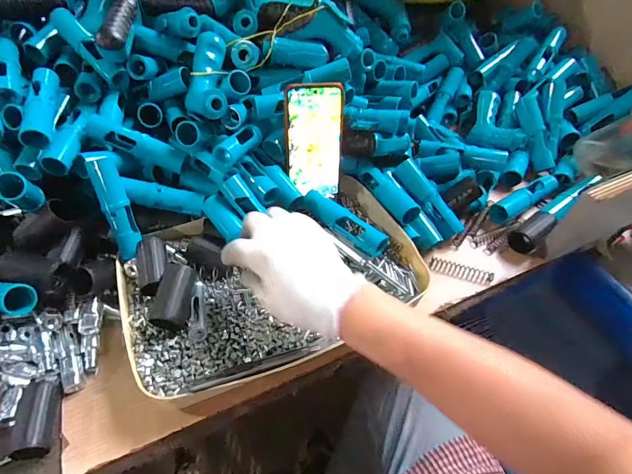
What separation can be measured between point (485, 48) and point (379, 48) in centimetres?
23.0

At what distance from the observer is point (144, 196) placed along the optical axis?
0.413m

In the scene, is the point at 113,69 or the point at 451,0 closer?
the point at 113,69

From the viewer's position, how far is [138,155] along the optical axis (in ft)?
1.386

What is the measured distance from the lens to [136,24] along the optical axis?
448 mm

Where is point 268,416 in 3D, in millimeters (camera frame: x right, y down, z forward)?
(-115, 428, 838)

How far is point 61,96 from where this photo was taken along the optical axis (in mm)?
430

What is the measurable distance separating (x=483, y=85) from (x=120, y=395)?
2.454 ft

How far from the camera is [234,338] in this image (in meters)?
0.352

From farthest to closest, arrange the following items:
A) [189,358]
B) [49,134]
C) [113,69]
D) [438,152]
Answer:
[438,152]
[113,69]
[49,134]
[189,358]

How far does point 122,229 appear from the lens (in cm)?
39.8

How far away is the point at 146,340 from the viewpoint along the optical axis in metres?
0.343

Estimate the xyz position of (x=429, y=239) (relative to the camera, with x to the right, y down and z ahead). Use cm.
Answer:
(14.4, 0.4, 47.4)

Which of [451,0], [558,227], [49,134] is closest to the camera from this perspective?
[49,134]

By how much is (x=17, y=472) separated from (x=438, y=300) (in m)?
0.464

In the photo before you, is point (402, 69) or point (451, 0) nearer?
point (402, 69)

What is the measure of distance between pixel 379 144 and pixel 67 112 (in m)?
0.406

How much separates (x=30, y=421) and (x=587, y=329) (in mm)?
824

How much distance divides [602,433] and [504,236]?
0.290 metres

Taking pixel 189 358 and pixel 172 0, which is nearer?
pixel 189 358

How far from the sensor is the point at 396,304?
0.311 metres

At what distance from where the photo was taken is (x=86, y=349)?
36.7cm

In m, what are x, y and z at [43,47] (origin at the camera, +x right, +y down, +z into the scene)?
(-0.356, -0.247, 0.432)
